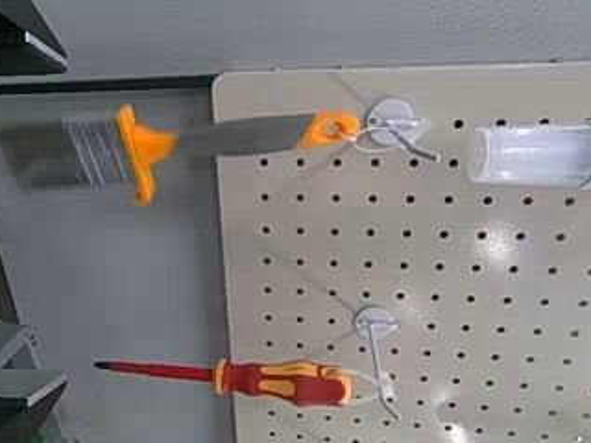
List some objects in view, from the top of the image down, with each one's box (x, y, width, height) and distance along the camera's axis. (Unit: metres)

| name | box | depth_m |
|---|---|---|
| metal pegboard hook | [353, 306, 48, 115] | 0.353 |
| red and yellow screwdriver | [94, 360, 259, 48] | 0.281 |

